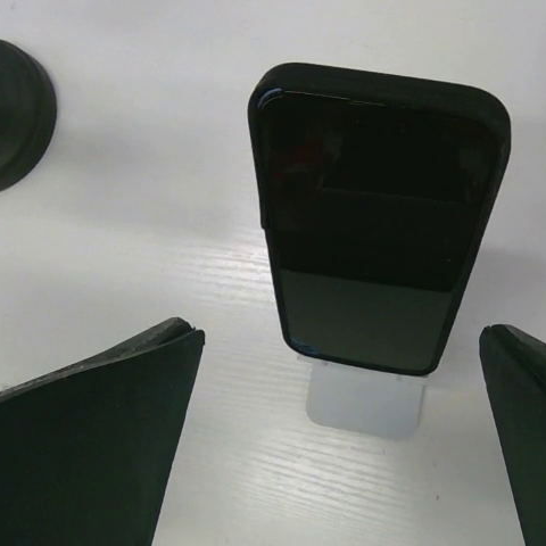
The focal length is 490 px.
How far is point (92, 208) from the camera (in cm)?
32.9
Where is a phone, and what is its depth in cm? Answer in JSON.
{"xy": [381, 148], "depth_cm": 13.8}
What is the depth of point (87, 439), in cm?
8.6
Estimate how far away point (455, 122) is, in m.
0.128
